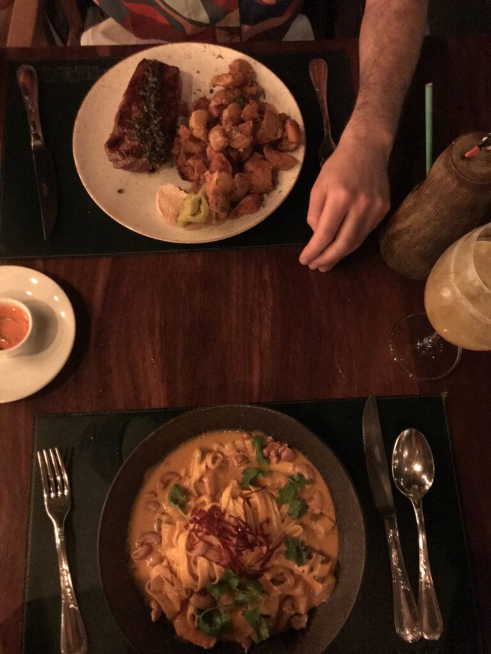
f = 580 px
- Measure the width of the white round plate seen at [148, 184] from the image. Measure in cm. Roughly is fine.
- 25 cm
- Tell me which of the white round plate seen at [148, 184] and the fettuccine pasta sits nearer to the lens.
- The fettuccine pasta
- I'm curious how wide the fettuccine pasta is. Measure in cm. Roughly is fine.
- 20 cm
